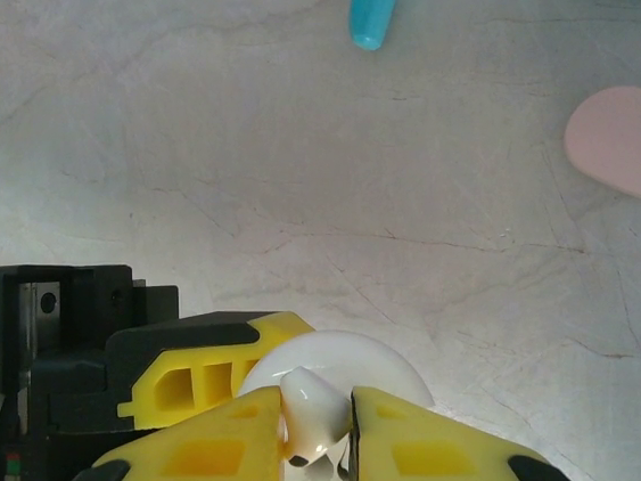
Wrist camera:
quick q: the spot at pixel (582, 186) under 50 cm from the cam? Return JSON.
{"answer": true}

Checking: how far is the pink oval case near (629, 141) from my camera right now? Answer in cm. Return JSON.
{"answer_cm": 19.5}

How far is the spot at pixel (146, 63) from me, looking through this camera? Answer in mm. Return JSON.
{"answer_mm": 340}

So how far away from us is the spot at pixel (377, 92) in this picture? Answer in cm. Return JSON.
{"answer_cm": 26.5}

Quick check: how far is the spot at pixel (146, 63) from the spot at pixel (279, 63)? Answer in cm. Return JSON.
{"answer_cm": 12.0}

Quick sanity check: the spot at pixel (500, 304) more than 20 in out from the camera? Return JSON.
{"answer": false}

